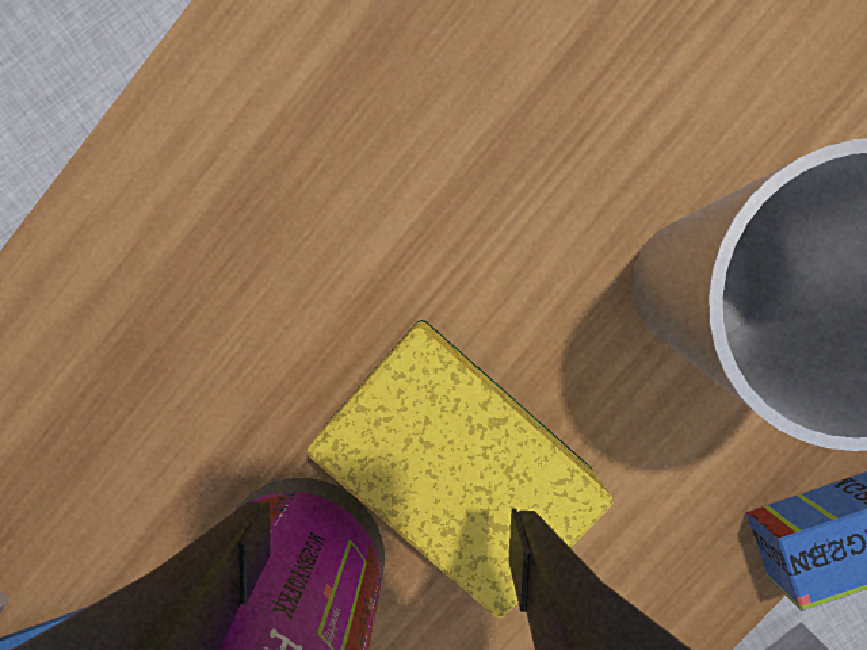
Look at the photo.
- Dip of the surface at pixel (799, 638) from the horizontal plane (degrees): 90°
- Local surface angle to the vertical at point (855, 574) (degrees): 90°
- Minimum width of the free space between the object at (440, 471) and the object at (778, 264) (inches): 2 inches
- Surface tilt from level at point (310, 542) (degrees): 90°
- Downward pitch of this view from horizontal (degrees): 84°
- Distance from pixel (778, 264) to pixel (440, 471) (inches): 5 inches
